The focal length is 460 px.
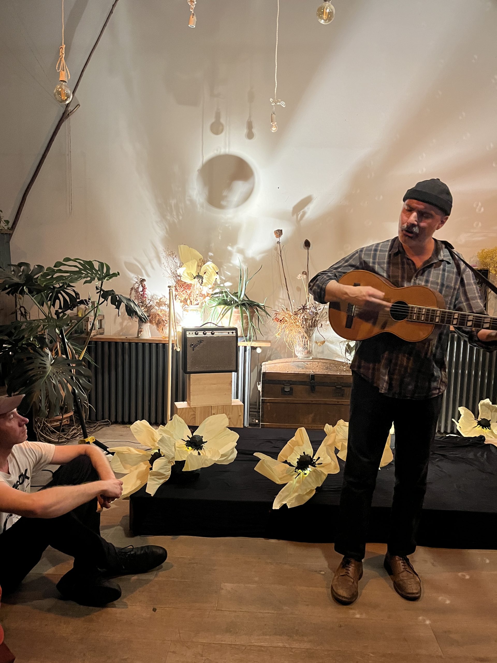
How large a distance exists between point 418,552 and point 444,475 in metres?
0.51

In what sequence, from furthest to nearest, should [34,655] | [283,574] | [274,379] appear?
1. [274,379]
2. [283,574]
3. [34,655]

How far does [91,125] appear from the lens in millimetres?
3990

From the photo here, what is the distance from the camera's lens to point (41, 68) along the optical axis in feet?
13.0

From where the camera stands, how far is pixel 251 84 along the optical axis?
12.9 ft

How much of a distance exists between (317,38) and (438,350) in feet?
11.0

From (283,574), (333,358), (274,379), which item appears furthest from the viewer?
(333,358)

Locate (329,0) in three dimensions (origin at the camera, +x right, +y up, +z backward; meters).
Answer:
(0.42, 1.71, -2.40)

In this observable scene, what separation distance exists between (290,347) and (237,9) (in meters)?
2.87

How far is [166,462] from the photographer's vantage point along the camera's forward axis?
2.18m

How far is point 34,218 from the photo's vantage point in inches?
161

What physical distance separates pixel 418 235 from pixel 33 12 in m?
4.10

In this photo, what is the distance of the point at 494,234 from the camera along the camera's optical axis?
13.1 feet

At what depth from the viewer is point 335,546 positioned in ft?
5.98

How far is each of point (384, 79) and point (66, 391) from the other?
354cm

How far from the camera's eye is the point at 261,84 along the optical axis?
3930 mm

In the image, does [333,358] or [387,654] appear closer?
[387,654]

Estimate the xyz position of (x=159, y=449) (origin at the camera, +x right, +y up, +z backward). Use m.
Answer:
(-0.44, -0.58, -2.29)

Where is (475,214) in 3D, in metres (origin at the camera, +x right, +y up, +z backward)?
(1.96, 1.00, -3.99)

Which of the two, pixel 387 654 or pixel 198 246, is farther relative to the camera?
pixel 198 246

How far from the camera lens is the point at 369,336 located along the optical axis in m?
1.66

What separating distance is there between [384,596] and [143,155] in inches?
145

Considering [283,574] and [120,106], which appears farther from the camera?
[120,106]
